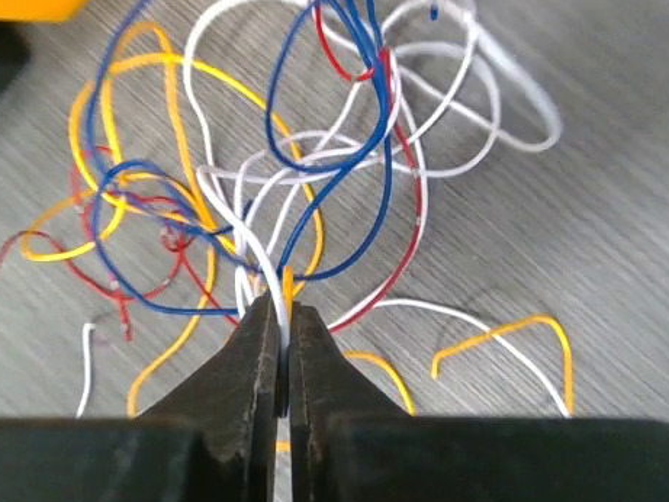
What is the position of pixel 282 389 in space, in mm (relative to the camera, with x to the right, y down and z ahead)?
(-9, 23, 104)

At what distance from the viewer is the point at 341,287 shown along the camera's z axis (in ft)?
0.728

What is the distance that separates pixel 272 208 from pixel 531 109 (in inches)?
3.54

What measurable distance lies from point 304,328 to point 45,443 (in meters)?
0.090

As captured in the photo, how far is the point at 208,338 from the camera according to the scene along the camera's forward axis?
0.793 ft

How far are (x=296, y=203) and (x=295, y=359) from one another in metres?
0.116

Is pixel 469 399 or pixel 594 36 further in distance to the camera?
pixel 469 399

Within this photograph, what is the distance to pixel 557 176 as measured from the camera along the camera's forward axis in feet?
0.638

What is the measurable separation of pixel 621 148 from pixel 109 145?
0.173 m

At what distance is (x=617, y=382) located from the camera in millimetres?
208

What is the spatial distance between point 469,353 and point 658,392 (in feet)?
0.194

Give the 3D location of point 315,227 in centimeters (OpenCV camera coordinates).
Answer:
(-0.7, -0.8, 21.8)

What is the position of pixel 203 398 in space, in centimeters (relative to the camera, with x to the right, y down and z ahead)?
(-1.8, 2.0, 8.6)

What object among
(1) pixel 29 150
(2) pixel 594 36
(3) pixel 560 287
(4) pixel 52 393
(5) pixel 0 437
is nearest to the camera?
(5) pixel 0 437

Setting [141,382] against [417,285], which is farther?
[141,382]

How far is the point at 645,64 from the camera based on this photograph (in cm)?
18.0

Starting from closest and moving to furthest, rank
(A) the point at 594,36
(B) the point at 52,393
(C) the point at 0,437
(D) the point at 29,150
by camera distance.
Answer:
(C) the point at 0,437, (A) the point at 594,36, (D) the point at 29,150, (B) the point at 52,393

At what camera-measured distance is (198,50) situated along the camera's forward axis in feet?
0.688

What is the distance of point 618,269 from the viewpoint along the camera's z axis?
0.649 ft

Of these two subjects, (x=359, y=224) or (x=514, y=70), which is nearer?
(x=514, y=70)

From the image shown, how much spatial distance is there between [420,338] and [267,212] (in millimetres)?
69

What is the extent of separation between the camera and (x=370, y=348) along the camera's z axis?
0.741 feet

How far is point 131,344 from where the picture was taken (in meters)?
0.251
